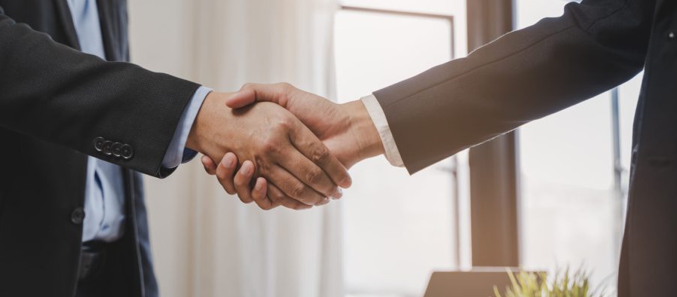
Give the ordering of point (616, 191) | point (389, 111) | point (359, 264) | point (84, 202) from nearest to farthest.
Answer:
point (84, 202), point (389, 111), point (616, 191), point (359, 264)

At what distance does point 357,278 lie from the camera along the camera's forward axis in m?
3.57

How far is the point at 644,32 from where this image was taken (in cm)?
109

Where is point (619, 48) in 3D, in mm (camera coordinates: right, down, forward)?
(497, -177, 1117)

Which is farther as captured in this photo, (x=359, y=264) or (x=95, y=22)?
(x=359, y=264)

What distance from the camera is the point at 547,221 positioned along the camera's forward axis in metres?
3.88

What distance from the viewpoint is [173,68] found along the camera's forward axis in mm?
2948

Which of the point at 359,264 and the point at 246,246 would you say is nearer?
the point at 246,246

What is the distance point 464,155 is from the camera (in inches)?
120

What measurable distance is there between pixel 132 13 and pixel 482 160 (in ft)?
5.93

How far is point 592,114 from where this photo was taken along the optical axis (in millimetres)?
2833

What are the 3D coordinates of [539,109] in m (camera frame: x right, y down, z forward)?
(0.39, -0.08, 1.21)

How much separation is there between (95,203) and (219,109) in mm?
306

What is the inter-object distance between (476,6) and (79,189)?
2340 mm

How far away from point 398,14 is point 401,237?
126 cm

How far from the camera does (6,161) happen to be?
0.99m

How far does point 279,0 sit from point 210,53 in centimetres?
42

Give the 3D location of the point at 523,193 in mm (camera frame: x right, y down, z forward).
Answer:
(873, 212, 2954)

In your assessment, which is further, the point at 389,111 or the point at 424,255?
the point at 424,255

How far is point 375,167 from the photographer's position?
3.44m

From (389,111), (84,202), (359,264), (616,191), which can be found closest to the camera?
(84,202)

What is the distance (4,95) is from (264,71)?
1985 mm

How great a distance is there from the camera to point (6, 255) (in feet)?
3.15
